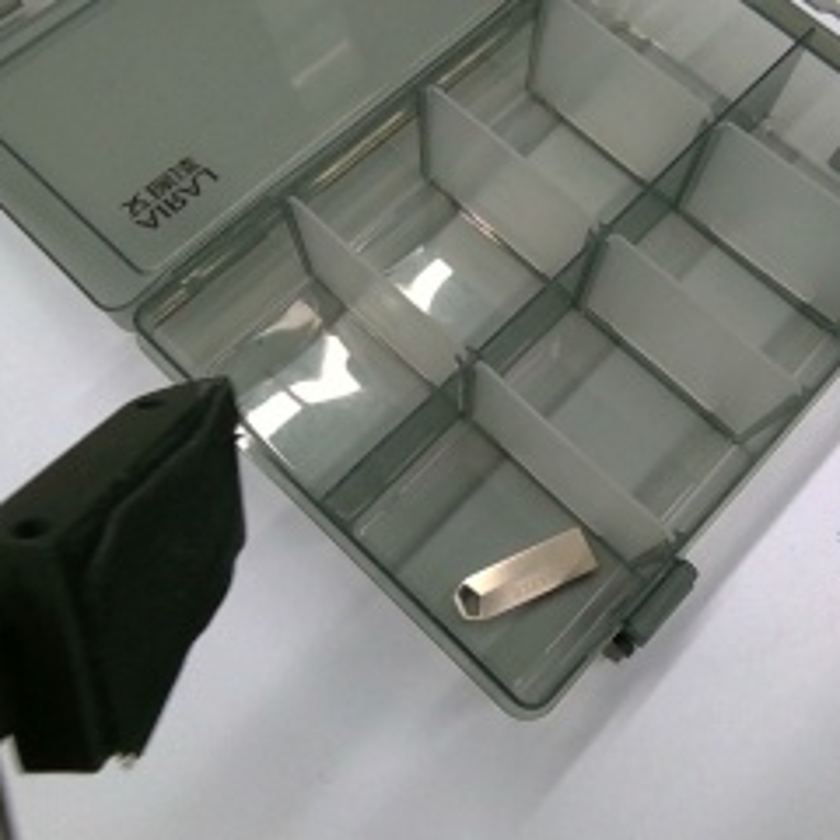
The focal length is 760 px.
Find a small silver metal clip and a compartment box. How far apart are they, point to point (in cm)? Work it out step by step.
Small silver metal clip: pixel (544, 568), depth ≈ 20.0 cm
Compartment box: pixel (530, 236), depth ≈ 21.7 cm
Offset in the image plane ≈ 9.2 cm
Depth offset = 21.7 - 20.0 = 1.7 cm
Distance = sqrt(offset in the image plane^2 + depth offset^2) = sqrt(9.2^2 + 1.7^2) = 9.4 cm
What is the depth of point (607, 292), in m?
0.210
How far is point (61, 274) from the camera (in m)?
0.223
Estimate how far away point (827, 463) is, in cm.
21.9
